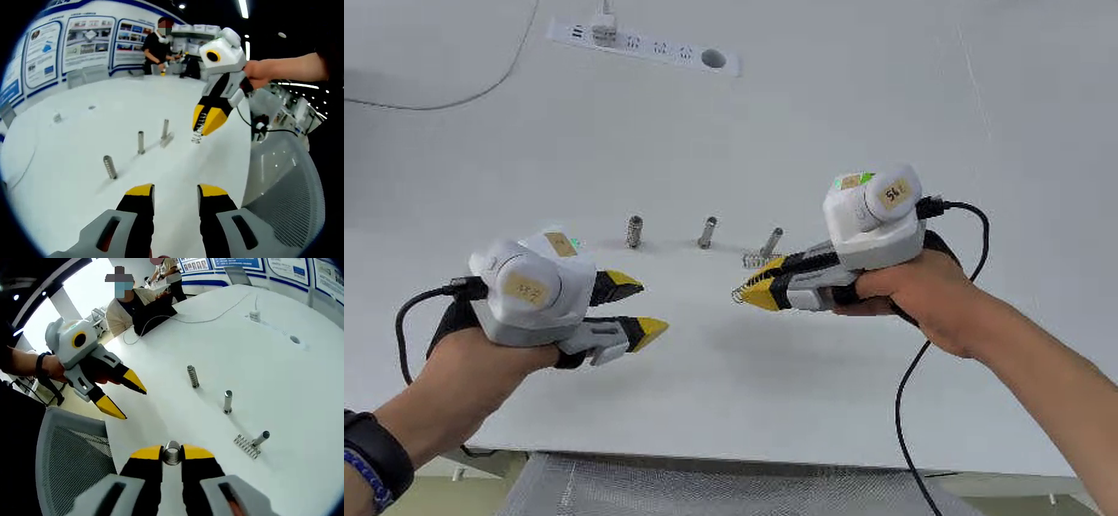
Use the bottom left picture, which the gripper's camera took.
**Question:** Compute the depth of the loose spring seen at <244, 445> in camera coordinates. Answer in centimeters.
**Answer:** 17.1

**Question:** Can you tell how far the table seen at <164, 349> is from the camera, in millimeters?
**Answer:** 402

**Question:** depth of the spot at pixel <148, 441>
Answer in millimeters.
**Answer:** 232

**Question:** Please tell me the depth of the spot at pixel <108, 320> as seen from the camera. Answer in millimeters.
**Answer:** 714

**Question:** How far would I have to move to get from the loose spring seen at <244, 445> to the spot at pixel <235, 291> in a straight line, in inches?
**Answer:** 35.2

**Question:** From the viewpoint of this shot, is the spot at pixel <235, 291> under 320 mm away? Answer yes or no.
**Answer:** no

